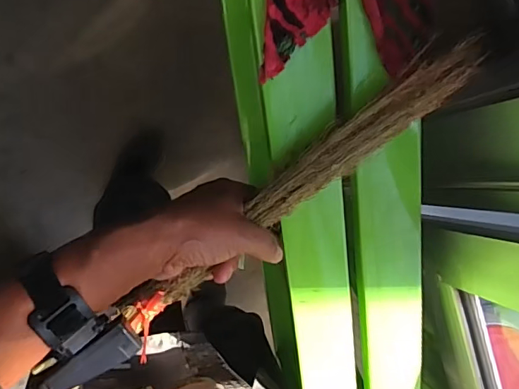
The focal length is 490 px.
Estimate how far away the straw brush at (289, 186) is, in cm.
41.7
